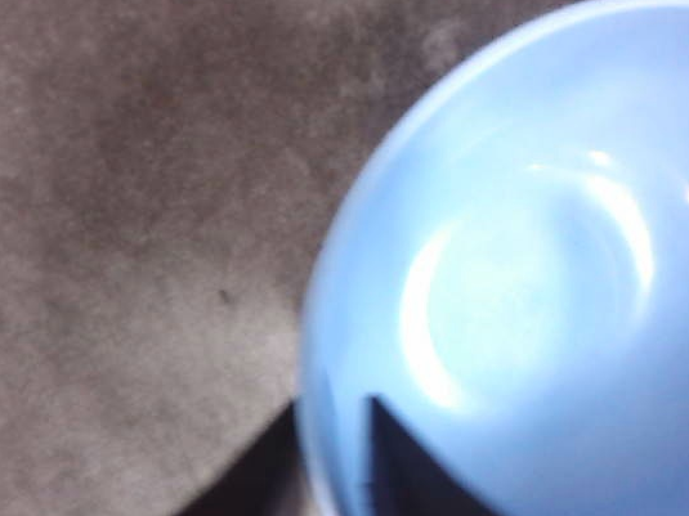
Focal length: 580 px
| estimated 3D distance, the surface at (88, 75) to the surface at (496, 431) | 5 inches |
| the bowl at (535, 283) ↔ the surface at (471, 107) distance | 2 inches |
| distance camera to the surface at (635, 395) | 6 inches |
